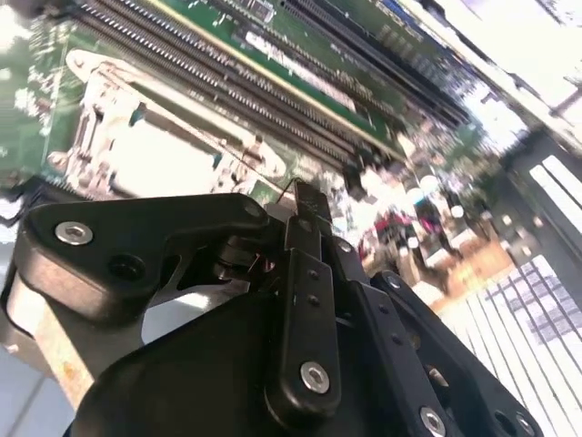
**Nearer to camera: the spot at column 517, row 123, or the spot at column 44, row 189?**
Between the spot at column 517, row 123 and the spot at column 44, row 189, the one closer to the camera is the spot at column 517, row 123.

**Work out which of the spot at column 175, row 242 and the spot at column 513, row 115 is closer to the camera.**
Of the spot at column 175, row 242 and the spot at column 513, row 115, the lower depth value goes to the spot at column 175, row 242.

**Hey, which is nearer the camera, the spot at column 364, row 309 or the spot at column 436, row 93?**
Checking the spot at column 364, row 309 against the spot at column 436, row 93, the one with less depth is the spot at column 364, row 309.

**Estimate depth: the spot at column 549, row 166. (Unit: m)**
As far as I can tell, the spot at column 549, row 166 is 0.155 m from the camera.

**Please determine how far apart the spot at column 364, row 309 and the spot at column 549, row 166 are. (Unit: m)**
Measured in 3D, the distance from the spot at column 364, row 309 to the spot at column 549, row 166 is 0.125 m.

